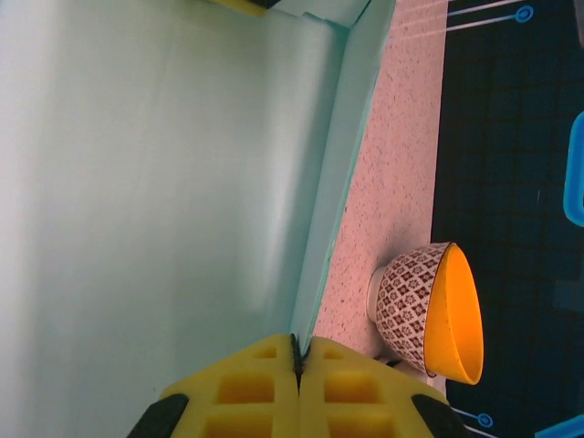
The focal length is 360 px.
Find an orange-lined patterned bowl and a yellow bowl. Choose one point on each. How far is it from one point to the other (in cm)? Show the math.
Orange-lined patterned bowl: pixel (422, 300), depth ≈ 26.3 cm
Yellow bowl: pixel (449, 358), depth ≈ 25.6 cm
Difference across the image ≈ 4.4 cm
Depth difference = 26.3 - 25.6 = 0.7 cm
Straight-line distance = √(difference across the image² + depth difference²) = √(4.4² + 0.7²) = 4.5 cm
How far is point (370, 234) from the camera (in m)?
0.312
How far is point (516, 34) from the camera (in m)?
0.417
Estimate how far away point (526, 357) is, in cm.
43.0
